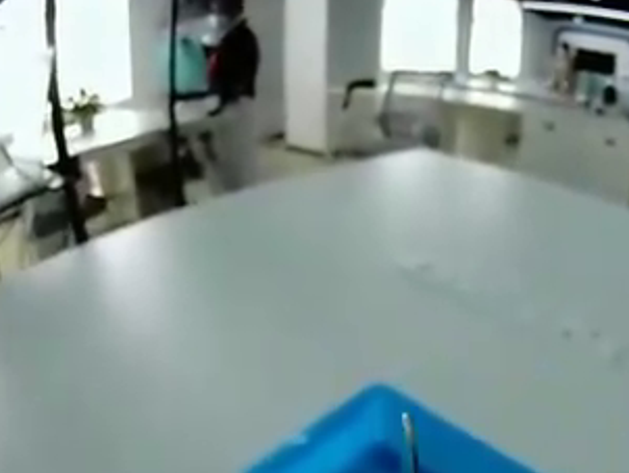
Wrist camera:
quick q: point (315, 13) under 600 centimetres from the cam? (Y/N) Y
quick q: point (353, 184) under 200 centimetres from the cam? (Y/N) Y
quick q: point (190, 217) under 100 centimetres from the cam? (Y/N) Y
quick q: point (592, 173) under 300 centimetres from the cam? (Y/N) Y
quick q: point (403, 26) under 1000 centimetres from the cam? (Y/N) Y
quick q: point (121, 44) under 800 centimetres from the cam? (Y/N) Y
